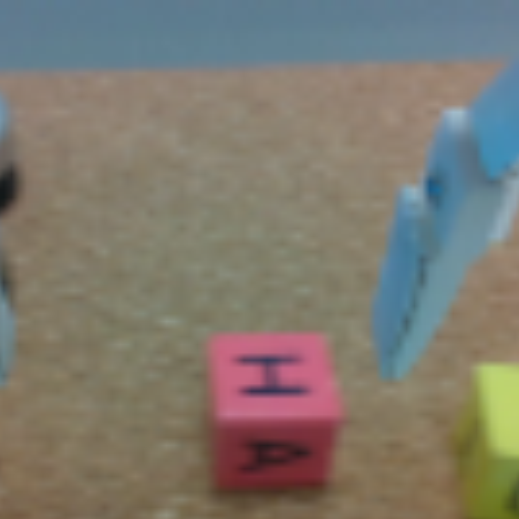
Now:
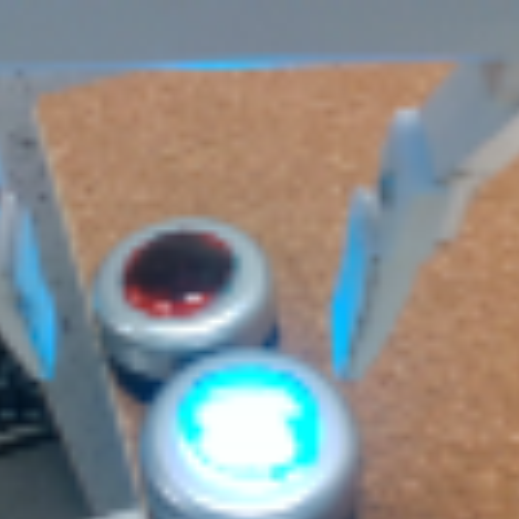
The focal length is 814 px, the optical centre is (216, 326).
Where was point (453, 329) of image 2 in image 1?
[171, 233]
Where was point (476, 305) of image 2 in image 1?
[203, 221]
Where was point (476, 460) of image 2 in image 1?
[120, 331]
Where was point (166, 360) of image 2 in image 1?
out of view
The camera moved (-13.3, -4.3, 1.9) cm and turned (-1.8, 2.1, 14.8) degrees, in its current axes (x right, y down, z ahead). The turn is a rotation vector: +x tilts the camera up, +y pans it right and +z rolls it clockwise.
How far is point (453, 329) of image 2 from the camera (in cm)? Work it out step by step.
Match in image 1: (171, 233)
Lens distortion: small
Corrected for the turn = (171, 233) rotated by (1.8, -2.1, -14.8) degrees = (115, 225)
Shift in x = 115 - 453 = -338 px
Pixels from centre = 115 - 216 = -101 px
Depth = (focal length * move right - pixels from centre * move ahead) / shift = (814 * (-13.3) - (-101) * 1.9) / (-338) = (-10826.2 - (-191.9)) / (-338) = -10634.3 / (-338) = 31.5 cm
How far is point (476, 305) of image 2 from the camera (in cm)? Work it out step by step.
Match in image 1: (203, 221)
Lens distortion: small
Corrected for the turn = (203, 221) rotated by (1.8, -2.1, -14.8) degrees = (143, 206)
Shift in x = 143 - 476 = -333 px
Pixels from centre = 143 - 216 = -73 px
Depth = (focal length * move right - pixels from centre * move ahead) / shift = (814 * (-13.3) - (-73) * 1.9) / (-333) = (-10826.2 - (-138.7)) / (-333) = -10687.5 / (-333) = 32.1 cm
